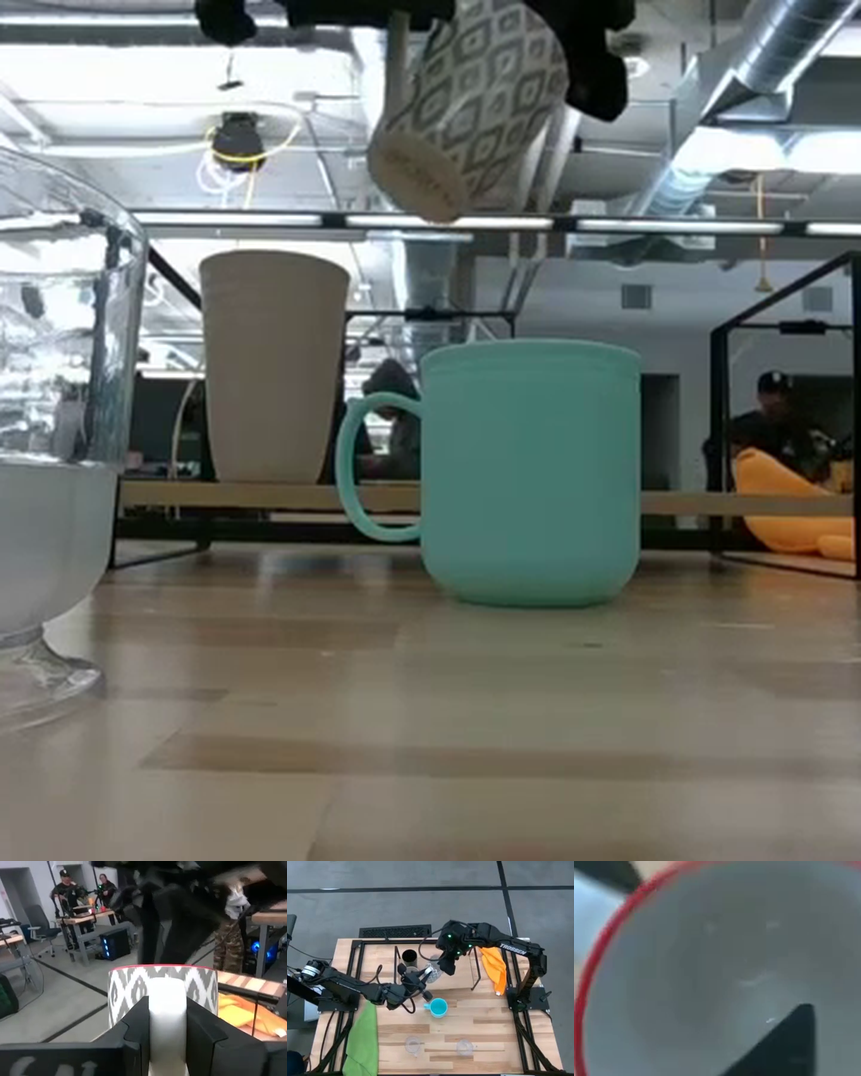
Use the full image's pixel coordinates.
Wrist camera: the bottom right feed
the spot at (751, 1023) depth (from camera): 13 centimetres
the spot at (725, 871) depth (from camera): 10 centimetres
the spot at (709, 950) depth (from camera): 12 centimetres
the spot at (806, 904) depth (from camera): 11 centimetres
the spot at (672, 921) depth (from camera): 11 centimetres
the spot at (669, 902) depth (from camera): 10 centimetres
